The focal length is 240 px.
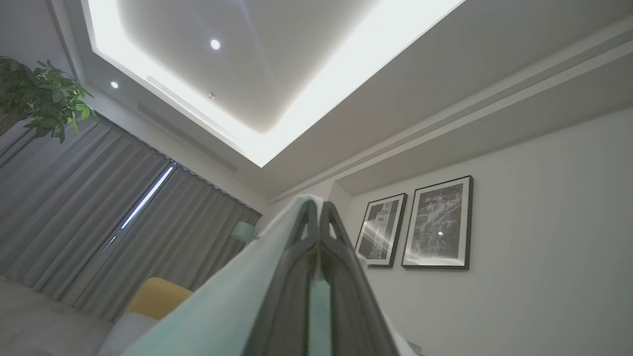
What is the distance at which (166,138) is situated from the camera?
11.271 ft

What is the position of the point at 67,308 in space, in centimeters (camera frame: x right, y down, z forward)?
(-259.6, 125.8, 236.9)

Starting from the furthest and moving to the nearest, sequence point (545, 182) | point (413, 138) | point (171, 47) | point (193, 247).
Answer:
point (193, 247) → point (171, 47) → point (413, 138) → point (545, 182)

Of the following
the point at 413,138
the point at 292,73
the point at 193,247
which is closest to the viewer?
the point at 413,138

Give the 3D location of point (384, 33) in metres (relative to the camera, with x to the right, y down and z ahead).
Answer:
(0.456, -1.027, 1.576)

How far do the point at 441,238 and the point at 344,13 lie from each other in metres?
1.58

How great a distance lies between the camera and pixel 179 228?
3302mm

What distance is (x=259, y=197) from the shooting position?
400.1 cm

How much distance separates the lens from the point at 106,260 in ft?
9.11

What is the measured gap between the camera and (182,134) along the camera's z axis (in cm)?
337.8

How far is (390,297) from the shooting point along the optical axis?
1.49 m

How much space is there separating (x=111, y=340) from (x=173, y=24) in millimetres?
2556

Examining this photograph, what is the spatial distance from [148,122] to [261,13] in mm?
2530

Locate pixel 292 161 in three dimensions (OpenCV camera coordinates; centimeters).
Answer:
(-28.4, -31.9, 291.9)

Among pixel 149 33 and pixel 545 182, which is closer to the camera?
pixel 545 182

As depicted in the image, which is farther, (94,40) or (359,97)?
(94,40)

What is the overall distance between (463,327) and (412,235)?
2.078 ft

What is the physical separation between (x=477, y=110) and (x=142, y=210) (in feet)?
12.31

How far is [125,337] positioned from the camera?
56.86 inches

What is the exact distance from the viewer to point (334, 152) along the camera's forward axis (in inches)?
98.15

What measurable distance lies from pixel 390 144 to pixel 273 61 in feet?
4.09

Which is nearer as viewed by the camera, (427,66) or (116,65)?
(427,66)

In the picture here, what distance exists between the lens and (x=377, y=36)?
1616 mm
